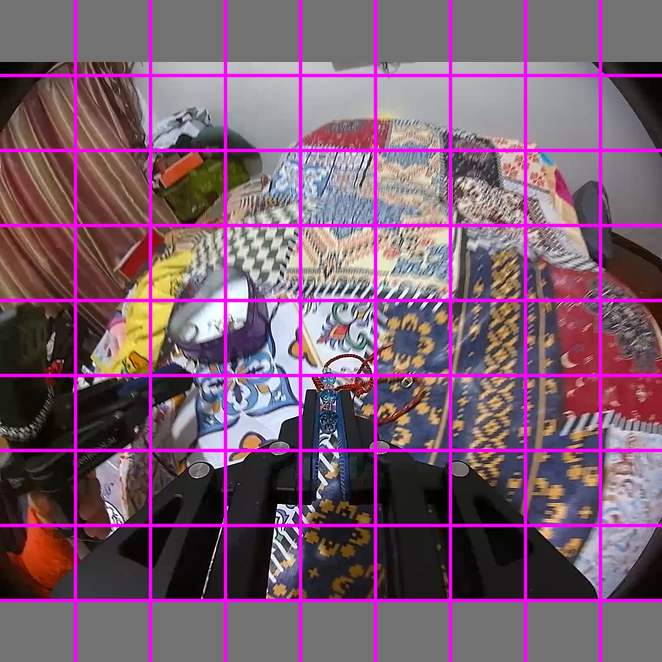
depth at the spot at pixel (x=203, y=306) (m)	0.250
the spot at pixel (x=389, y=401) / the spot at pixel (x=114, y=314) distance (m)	1.873
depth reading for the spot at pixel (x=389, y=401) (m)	0.170
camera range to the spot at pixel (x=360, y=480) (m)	0.067
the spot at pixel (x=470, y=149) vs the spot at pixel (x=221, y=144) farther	spot at pixel (x=221, y=144)
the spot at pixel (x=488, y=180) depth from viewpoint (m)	0.380
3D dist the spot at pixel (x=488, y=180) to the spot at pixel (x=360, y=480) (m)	0.593
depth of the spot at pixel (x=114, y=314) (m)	1.313
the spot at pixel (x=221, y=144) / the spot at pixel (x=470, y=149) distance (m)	1.450
